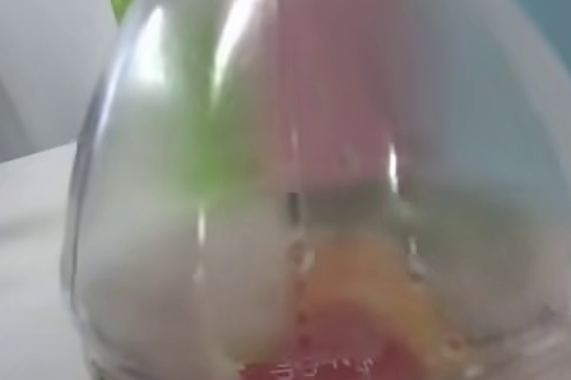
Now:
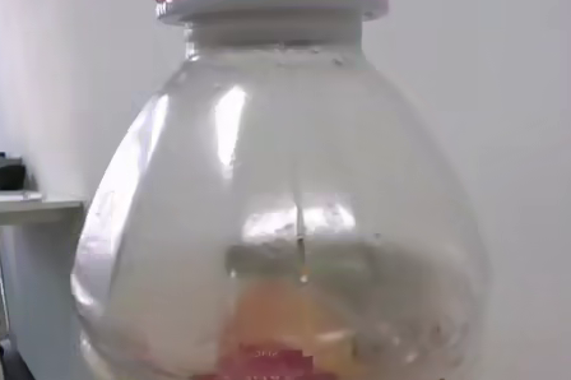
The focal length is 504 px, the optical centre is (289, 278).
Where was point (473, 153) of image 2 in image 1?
out of view
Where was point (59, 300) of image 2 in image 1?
out of view
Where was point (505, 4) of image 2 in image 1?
out of view
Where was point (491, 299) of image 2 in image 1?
out of view
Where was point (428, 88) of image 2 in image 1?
out of view
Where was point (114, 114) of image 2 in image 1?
out of view
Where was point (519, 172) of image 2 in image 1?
out of view
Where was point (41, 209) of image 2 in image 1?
out of view
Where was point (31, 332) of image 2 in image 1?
out of view
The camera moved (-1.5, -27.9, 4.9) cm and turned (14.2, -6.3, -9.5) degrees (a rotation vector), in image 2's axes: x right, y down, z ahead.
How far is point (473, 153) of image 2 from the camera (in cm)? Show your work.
Same point in image 1: out of view, so can't triangulate
Depth by eye ≈ 45.9 cm
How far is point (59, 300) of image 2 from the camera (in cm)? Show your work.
Same point in image 1: out of view, so can't triangulate
Depth by eye ≈ 176.7 cm
